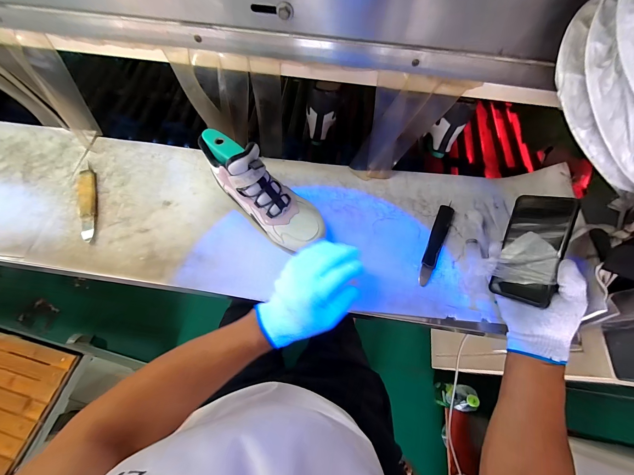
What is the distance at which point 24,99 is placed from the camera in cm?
58.2

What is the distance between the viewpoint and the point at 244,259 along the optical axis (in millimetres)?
514

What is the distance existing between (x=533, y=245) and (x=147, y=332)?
1655 mm

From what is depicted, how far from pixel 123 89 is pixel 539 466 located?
119.8 centimetres

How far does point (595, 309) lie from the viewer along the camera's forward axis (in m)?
0.399

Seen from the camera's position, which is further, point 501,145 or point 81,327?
point 81,327

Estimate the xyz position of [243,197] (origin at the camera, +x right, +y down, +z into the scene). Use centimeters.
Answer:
(-12.6, -6.9, 47.3)

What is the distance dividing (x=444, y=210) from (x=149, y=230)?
570mm

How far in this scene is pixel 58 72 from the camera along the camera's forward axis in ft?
1.533

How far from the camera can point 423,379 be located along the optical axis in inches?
40.75

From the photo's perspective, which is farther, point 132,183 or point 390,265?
point 132,183

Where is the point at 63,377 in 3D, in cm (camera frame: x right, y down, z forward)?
(-60.1, 33.3, 65.0)

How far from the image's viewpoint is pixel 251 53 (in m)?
0.404

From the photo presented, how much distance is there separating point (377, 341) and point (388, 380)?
0.488 feet

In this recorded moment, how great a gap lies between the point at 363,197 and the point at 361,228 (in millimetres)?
71

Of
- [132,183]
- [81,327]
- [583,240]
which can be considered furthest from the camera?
[81,327]

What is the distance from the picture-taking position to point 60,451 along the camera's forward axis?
10.30 inches

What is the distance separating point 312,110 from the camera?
0.600 m

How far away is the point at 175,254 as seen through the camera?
0.503 m

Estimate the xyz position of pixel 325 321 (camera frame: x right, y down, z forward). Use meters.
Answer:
(0.012, 0.122, 0.395)

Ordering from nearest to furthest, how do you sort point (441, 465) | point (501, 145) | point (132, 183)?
point (132, 183)
point (501, 145)
point (441, 465)

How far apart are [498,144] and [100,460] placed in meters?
0.948

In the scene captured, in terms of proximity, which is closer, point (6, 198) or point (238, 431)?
point (238, 431)
